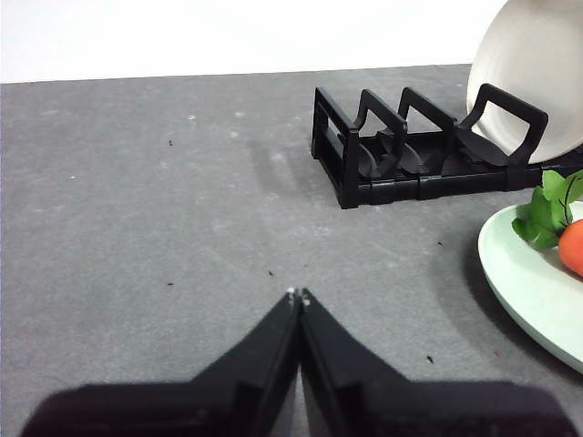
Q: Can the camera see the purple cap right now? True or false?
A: False.
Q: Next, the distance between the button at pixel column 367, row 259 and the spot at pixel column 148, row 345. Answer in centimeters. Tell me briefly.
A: I can't tell, because I don't see any button.
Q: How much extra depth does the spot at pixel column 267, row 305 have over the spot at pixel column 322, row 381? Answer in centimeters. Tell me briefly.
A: Just about 20.2 centimeters.
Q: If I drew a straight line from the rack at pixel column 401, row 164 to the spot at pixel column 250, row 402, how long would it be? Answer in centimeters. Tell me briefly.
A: Best guess: 38.1 centimeters.
